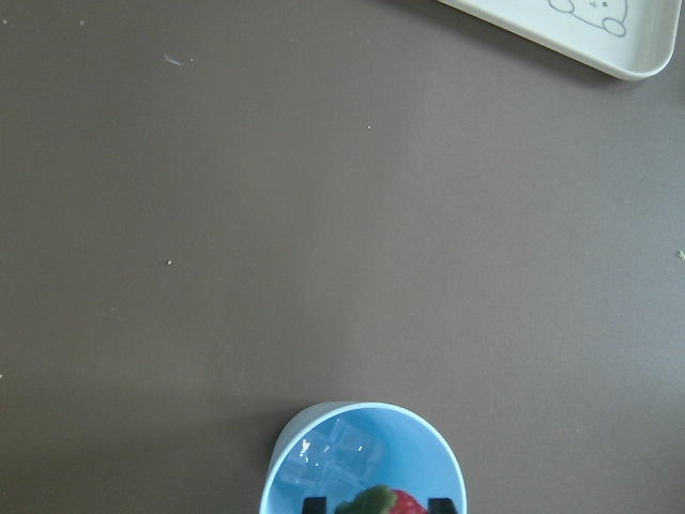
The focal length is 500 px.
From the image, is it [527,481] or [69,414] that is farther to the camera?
[527,481]

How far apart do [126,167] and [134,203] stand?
0.79 inches

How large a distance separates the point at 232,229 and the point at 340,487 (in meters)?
0.144

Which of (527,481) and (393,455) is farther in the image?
(527,481)

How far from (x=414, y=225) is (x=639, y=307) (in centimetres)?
15.4

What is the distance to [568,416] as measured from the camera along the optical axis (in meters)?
0.290

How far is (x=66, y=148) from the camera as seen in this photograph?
25.8cm

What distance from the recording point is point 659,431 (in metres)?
0.300

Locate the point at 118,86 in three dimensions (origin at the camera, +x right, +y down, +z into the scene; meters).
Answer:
(-0.121, -0.094, 0.268)

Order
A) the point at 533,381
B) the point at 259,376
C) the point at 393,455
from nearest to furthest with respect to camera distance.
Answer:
the point at 393,455 < the point at 259,376 < the point at 533,381

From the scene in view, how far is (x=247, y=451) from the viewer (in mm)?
251

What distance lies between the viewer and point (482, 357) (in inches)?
11.21

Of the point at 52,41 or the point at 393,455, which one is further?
the point at 52,41

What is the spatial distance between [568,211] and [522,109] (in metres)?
0.071

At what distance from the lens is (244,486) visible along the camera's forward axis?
0.248 meters

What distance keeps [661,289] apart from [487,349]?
12.8 cm

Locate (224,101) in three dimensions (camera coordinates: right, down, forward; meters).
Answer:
(-0.066, -0.089, 0.279)

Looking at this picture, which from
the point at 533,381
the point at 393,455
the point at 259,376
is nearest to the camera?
the point at 393,455

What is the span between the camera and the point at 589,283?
30.7 centimetres

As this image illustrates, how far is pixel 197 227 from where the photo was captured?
264 mm

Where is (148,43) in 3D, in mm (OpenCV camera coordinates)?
(-108, -120, 275)

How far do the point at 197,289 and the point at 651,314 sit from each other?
275mm

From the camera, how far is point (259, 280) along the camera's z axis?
267mm
